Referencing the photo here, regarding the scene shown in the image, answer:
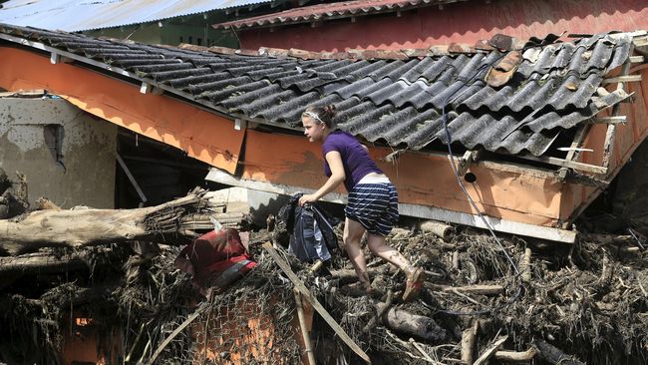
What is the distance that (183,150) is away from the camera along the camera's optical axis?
8602mm

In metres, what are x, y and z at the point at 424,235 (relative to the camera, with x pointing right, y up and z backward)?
(0.95, -0.51, -7.19)

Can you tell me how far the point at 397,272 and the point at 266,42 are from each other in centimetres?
935

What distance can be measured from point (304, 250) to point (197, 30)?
1180cm

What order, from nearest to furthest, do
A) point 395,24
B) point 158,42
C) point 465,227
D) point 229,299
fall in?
point 229,299 < point 465,227 < point 395,24 < point 158,42

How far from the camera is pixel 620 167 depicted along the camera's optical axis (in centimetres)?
816

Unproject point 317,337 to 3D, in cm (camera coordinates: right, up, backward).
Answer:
(-5, -120, -586)

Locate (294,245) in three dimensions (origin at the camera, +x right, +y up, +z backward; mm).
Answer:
(-240, -517, -6203)

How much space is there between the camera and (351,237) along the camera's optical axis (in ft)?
19.7

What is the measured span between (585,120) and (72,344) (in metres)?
4.94

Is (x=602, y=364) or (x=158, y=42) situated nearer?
(x=602, y=364)

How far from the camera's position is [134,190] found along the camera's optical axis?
987 cm

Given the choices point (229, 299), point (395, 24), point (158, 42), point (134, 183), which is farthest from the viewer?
point (158, 42)

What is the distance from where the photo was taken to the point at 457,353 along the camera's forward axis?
6016mm

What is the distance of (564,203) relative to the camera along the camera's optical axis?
6828 millimetres

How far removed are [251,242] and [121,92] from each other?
10.9 feet

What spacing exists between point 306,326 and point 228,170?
304 cm

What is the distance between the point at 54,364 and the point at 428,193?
374 cm

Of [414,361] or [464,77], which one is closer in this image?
[414,361]

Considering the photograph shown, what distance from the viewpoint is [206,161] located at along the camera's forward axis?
27.8ft

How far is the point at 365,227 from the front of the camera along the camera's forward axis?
5953mm

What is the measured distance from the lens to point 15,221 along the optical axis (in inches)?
233

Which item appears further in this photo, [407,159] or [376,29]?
[376,29]
